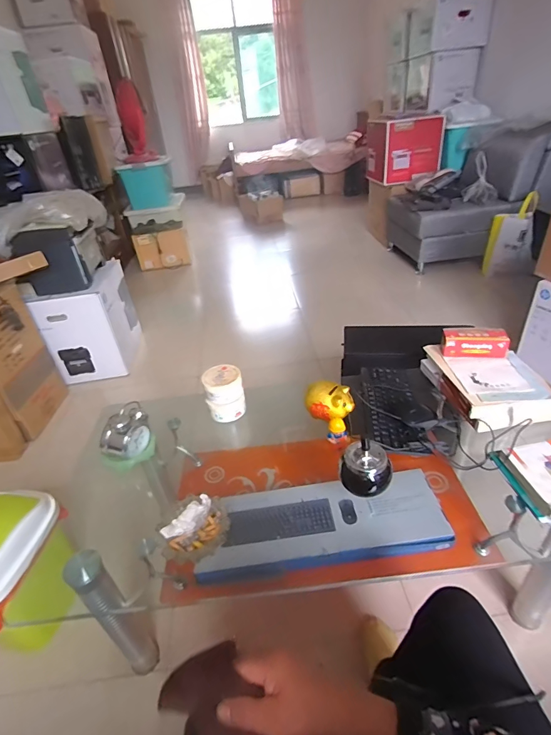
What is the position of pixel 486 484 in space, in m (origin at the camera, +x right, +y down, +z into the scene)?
(0.638, 0.352, 1.147)

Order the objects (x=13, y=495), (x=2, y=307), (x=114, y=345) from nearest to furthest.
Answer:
(x=13, y=495)
(x=2, y=307)
(x=114, y=345)

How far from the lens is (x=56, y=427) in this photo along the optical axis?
188.9cm

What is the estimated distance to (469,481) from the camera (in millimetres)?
1197

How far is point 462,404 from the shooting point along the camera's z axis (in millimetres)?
895

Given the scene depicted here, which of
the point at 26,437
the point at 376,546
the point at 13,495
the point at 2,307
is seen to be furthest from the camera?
the point at 26,437

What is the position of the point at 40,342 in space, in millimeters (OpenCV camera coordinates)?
(-1163, -122, 1881)

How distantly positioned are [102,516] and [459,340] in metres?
1.332

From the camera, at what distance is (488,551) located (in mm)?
842

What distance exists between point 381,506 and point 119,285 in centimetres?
189.4

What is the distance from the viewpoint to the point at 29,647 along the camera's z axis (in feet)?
3.326

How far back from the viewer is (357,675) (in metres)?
0.911

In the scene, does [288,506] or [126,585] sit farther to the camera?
[126,585]

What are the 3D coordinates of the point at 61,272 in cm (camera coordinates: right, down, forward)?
(-105.2, -47.0, 187.0)

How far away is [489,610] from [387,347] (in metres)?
0.790

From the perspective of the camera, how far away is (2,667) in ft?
3.431

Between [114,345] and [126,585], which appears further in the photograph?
[114,345]

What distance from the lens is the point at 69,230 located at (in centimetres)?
178.7

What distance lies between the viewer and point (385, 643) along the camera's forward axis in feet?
3.128

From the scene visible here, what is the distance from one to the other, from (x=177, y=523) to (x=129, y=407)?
1.003 ft

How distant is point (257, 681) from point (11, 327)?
5.768ft

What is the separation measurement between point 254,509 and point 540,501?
569 millimetres

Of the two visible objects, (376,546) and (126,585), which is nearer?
(376,546)
